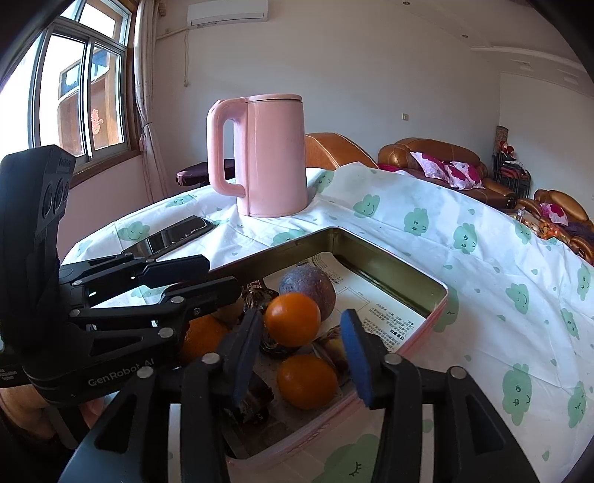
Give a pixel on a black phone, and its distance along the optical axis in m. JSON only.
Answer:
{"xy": [173, 233], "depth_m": 0.333}

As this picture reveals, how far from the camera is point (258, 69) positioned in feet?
5.51

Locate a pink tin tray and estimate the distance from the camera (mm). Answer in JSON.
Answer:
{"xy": [438, 308], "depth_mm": 145}

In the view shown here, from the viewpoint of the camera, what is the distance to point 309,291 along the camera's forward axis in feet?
0.56

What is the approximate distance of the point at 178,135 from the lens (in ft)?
5.90

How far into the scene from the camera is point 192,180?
1.61 m

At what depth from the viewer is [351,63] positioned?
181.2 cm

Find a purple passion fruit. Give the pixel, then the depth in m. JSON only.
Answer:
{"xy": [307, 286], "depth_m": 0.173}

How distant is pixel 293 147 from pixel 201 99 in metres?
2.12

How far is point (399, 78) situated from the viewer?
1968 mm

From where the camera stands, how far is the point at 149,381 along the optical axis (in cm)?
5.5

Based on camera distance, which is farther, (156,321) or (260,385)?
(260,385)

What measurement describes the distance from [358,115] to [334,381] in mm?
2715

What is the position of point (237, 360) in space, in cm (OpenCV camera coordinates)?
(-2.2, 3.7, 7.3)

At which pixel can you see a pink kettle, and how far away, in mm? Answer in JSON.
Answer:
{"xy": [263, 155], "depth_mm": 343}

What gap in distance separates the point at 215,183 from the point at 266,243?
132 mm

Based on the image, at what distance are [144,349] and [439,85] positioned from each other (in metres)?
3.71

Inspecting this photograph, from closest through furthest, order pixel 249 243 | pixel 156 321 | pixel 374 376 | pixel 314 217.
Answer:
1. pixel 374 376
2. pixel 156 321
3. pixel 249 243
4. pixel 314 217

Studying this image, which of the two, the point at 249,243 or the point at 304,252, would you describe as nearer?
the point at 304,252

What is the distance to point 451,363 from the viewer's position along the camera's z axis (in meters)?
0.15

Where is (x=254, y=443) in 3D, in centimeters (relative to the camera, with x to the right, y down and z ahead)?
(-2.9, 12.0, 10.7)
